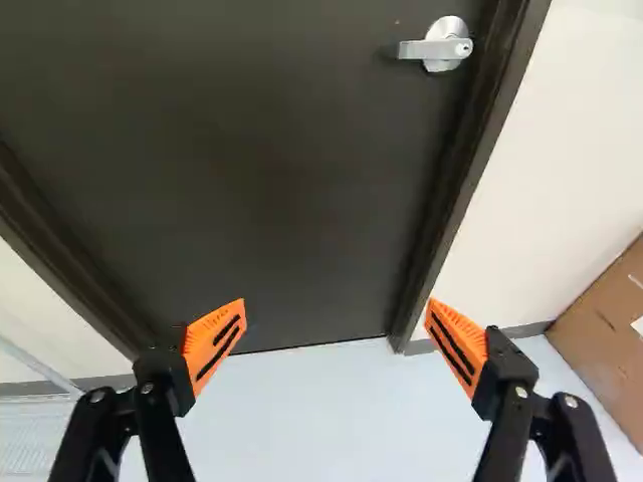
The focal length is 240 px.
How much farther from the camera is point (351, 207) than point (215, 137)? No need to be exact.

Approx. 14 cm.

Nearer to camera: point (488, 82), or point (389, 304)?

Point (488, 82).

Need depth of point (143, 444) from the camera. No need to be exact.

Approx. 8 cm.

